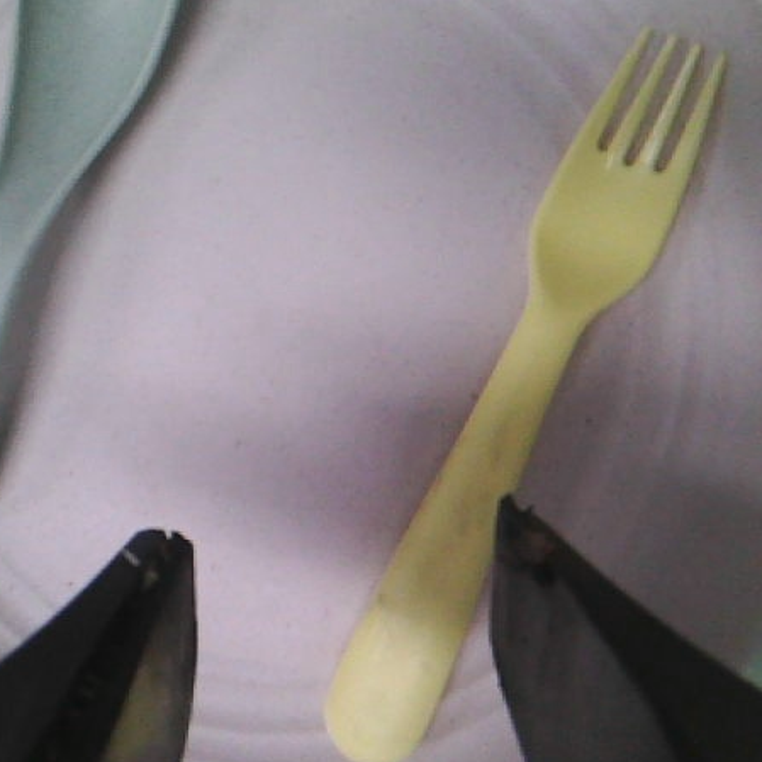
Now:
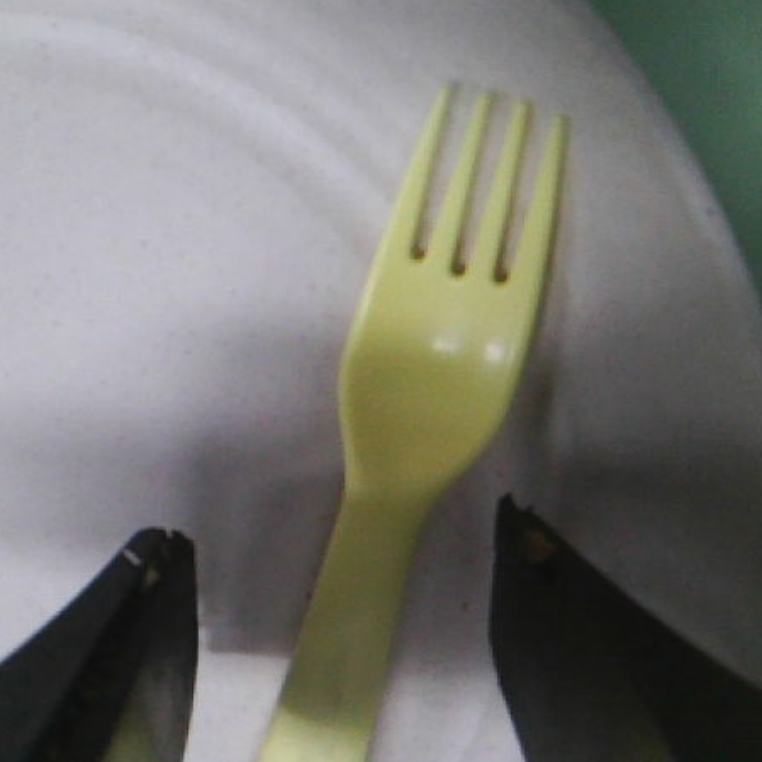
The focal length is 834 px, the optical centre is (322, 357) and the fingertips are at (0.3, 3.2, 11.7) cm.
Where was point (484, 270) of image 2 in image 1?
[647, 163]
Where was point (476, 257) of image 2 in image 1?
[643, 153]
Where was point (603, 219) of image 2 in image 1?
[742, 135]
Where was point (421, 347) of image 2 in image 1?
[594, 214]
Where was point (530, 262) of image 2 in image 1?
[682, 158]
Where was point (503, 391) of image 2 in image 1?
[649, 248]
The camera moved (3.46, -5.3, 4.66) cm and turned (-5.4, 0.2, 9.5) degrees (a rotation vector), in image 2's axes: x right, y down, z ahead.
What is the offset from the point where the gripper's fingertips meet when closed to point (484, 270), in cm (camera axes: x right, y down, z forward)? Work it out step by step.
Match in image 1: (647, 163)
Lens distortion: small
Corrected for the turn = (647, 163) rotated by (5.4, -0.2, -9.5) degrees = (609, 26)
Parallax in y = 26 - 270 = -244 px
Pixels from centre = 26 - 357 = -331 px
Depth = (focal length × move down - pixels from centre × move ahead) / parallax = (834 × (-5.3) - (-331) × 4.66) / (-244) = (-4420.2 - (-1542.46)) / (-244) = -2877.74 / (-244) = 11.8 cm
Right of the camera = (x - centre x) × depth / focal length = (484 - 322) × 11.8 / 834 = 2.3 cm
Down from the camera = (y - centre y) × depth / focal length = (270 - 357) × 11.8 / 834 = -1.2 cm
Offset = (right, down, depth) - fingertips = (2.3, -1.2, 11.8) - (0.3, 3.2, 11.7) = (2.0, -4.4, 0.1) cm
Between the fingers? no
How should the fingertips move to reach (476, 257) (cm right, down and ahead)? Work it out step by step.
Match in image 1: (643, 153)
Lens distortion: small
Corrected for the turn = (643, 153) rotated by (5.4, -0.2, -9.5) degrees = (604, 16)
Parallax in y = 16 - 257 = -241 px
Pixels from centre = 16 - 357 = -341 px
Depth = (focal length × move down - pixels from centre × move ahead) / parallax = (834 × (-5.3) - (-341) × 4.66) / (-241) = (-4420.2 - (-1589.06)) / (-241) = -2831.14 / (-241) = 11.7 cm
Right of the camera = (x - centre x) × depth / focal length = (476 - 322) × 11.7 / 834 = 2.2 cm
Down from the camera = (y - centre y) × depth / focal length = (257 - 357) × 11.7 / 834 = -1.4 cm
Offset = (right, down, depth) - fingertips = (2.2, -1.4, 11.7) - (0.3, 3.2, 11.7) = (1.9, -4.6, 0.0) cm
Between the fingers? no
